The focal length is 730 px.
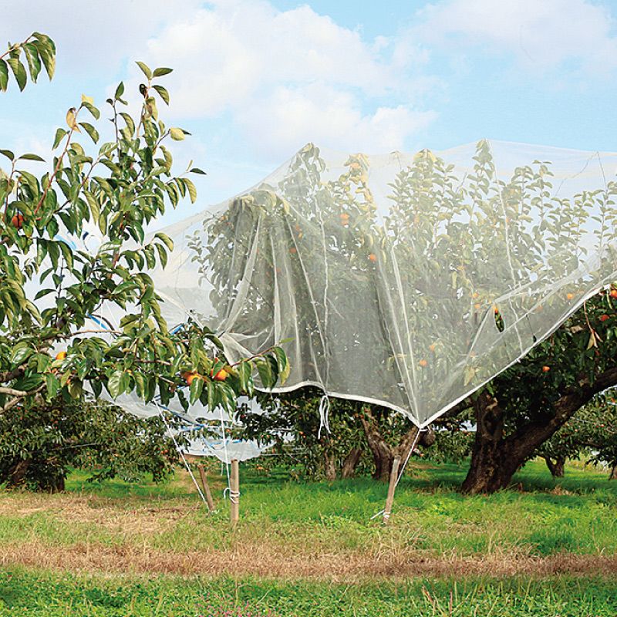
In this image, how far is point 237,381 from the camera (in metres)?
2.70

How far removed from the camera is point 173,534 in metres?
5.53

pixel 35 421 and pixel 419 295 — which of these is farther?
pixel 35 421

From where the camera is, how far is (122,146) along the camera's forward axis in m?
2.98

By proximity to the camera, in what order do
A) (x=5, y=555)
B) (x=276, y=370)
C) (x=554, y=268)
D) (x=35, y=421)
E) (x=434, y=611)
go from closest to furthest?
(x=276, y=370)
(x=434, y=611)
(x=554, y=268)
(x=5, y=555)
(x=35, y=421)

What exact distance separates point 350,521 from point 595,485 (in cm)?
458

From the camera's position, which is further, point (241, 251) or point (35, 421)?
point (35, 421)

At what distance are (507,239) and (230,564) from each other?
2551mm

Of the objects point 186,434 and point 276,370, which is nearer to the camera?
point 276,370

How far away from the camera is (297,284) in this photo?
420 centimetres

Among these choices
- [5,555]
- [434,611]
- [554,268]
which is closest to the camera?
[434,611]

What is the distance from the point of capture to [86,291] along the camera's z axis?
2.79 metres

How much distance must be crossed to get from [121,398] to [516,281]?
10.4 ft

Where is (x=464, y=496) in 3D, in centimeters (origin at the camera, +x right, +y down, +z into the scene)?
(159, 192, 748)

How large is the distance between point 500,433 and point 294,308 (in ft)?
14.4

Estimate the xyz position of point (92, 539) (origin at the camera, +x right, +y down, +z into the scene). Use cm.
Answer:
(-165, 176, 559)

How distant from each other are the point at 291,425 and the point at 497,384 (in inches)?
101

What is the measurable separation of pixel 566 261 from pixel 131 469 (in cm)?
683

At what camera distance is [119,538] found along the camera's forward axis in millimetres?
5535

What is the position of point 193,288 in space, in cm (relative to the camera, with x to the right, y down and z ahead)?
(-69, -12, 439)

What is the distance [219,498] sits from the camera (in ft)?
27.9

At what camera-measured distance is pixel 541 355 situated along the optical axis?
21.2 ft

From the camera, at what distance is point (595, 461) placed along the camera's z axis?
1017cm
